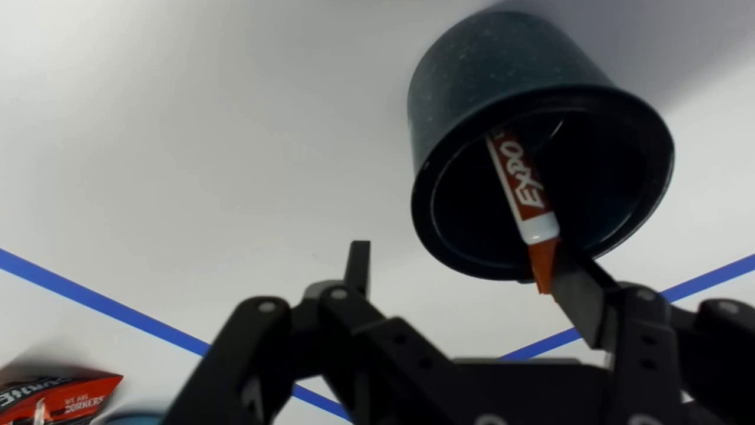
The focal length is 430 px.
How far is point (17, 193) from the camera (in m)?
0.282
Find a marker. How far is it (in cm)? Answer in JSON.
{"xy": [517, 176], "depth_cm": 19.2}
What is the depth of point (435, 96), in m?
0.191
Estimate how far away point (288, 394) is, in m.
0.116
